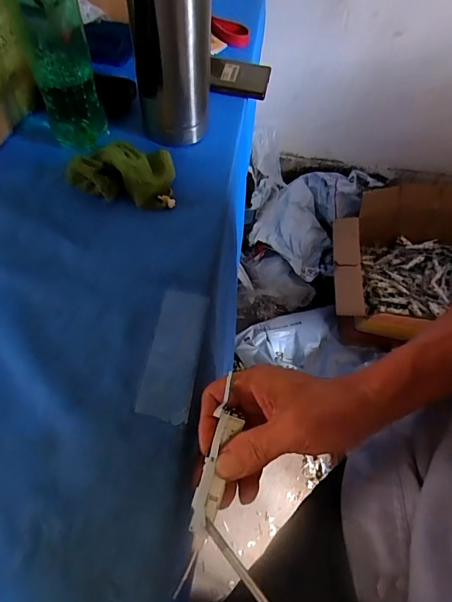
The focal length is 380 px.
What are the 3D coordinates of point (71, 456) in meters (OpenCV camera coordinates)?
(-0.111, 0.112, 0.275)

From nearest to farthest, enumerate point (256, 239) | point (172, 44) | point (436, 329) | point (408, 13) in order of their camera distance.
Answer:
point (436, 329)
point (172, 44)
point (408, 13)
point (256, 239)

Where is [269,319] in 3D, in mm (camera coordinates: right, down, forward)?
(116, 50, 1036)

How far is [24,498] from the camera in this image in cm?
26.1

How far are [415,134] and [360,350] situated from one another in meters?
0.55

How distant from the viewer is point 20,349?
310 mm

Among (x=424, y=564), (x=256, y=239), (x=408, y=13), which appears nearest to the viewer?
(x=424, y=564)

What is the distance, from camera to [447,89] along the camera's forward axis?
2.805ft

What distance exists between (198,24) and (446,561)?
0.48 meters

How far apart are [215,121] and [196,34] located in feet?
0.40

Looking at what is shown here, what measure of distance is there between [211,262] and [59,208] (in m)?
0.17

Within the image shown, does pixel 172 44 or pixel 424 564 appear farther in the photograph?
pixel 172 44

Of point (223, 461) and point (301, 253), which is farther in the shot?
point (301, 253)

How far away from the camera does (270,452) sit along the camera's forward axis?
0.858 feet

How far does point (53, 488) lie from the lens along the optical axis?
26.4cm

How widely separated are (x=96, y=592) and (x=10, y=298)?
0.23 metres

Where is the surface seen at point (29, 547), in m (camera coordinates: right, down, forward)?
(-0.127, 0.160, 0.249)

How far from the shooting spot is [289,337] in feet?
3.31

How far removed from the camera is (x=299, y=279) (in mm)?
1010

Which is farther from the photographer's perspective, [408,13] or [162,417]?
[408,13]

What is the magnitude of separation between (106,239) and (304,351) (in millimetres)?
732

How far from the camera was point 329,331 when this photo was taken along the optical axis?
3.320ft

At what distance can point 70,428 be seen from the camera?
0.28 metres
